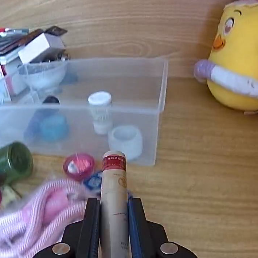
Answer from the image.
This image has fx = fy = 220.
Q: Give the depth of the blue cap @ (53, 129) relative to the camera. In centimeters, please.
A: Roughly 24.1cm from the viewpoint.
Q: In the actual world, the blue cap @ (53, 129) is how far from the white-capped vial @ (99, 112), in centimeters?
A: Just about 6.4cm.
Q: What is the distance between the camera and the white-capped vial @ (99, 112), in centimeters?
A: 21.4cm, roughly.
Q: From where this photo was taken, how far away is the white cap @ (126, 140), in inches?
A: About 9.1in.
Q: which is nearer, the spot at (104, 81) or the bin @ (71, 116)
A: The bin @ (71, 116) is closest.
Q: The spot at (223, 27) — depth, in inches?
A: It's 11.6in away.
